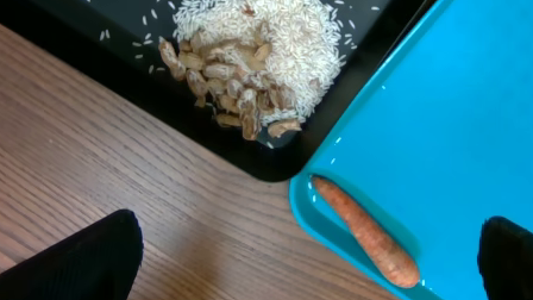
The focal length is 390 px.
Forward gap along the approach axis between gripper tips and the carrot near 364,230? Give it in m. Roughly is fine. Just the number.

0.16

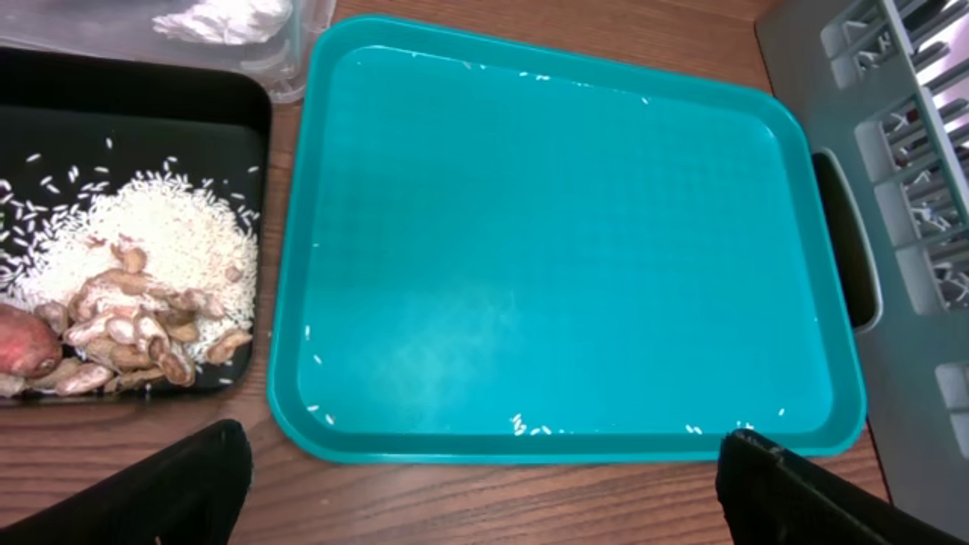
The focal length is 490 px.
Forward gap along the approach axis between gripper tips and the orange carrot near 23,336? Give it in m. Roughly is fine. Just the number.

0.12

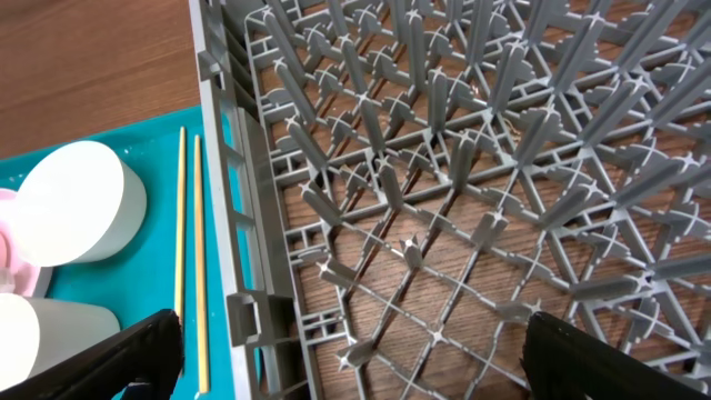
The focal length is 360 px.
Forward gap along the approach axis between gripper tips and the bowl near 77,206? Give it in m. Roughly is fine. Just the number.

0.22

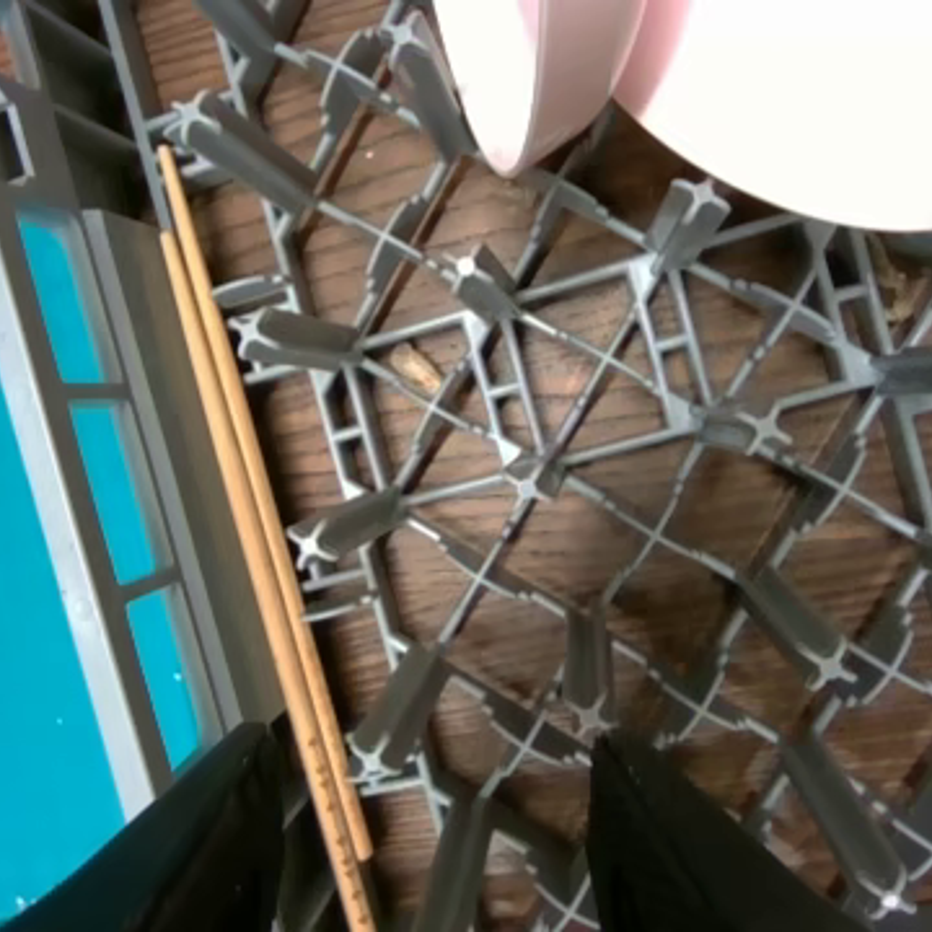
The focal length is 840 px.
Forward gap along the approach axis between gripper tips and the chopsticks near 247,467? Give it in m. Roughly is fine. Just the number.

0.17

